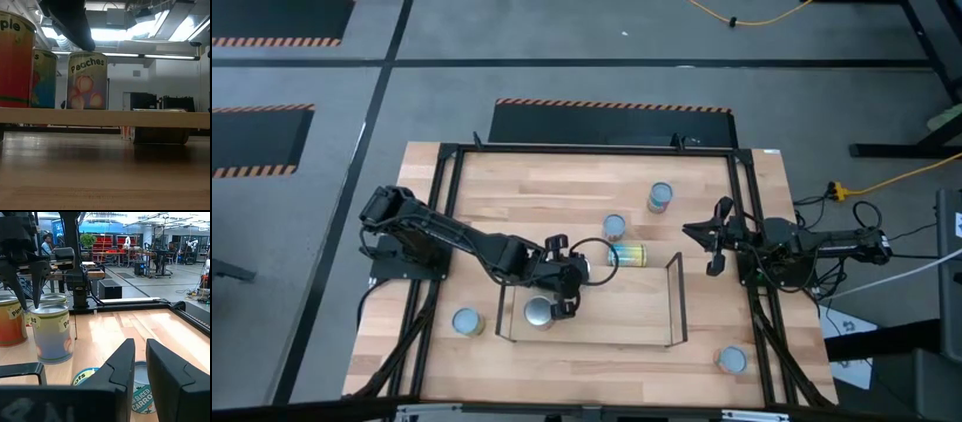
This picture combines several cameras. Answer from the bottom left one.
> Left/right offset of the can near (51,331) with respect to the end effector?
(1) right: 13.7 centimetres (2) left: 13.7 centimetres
2
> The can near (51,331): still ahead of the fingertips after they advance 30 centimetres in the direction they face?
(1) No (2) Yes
1
